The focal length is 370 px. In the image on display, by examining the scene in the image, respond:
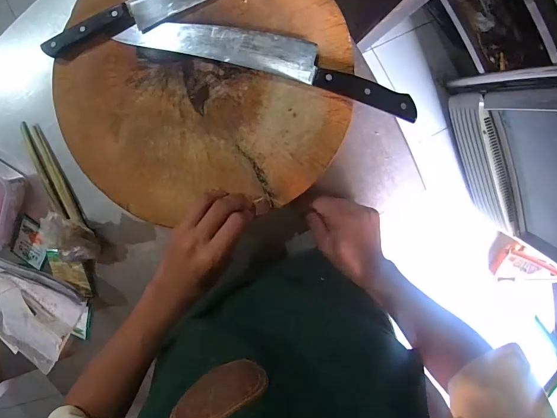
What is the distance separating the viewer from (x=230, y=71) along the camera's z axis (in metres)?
0.41

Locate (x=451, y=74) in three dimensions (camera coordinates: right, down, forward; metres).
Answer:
(0.697, -0.518, 1.239)

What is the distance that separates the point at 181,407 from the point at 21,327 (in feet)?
1.70

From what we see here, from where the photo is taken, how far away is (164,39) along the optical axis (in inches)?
15.62

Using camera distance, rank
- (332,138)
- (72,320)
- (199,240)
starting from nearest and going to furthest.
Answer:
(199,240), (332,138), (72,320)

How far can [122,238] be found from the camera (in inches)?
21.07

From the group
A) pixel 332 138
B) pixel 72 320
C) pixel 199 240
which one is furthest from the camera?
pixel 72 320

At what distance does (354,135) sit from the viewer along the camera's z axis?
510mm

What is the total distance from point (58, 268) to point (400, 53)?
1.35m

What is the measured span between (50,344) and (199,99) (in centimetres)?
53.4

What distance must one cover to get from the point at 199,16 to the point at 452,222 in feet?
4.97

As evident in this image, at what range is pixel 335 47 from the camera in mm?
404

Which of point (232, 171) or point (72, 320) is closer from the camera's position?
point (232, 171)

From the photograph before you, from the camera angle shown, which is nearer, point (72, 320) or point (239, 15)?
point (239, 15)

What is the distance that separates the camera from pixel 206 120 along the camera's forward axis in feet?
1.40

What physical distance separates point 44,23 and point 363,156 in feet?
1.85

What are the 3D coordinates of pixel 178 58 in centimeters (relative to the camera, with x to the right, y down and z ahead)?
(-11.3, -18.6, 40.6)

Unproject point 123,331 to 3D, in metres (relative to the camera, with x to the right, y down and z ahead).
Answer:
(-0.180, 0.146, 0.385)

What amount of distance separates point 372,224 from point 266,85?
222mm

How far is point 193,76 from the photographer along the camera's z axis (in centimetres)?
41.3

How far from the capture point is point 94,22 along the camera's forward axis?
0.37m

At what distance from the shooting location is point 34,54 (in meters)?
0.48
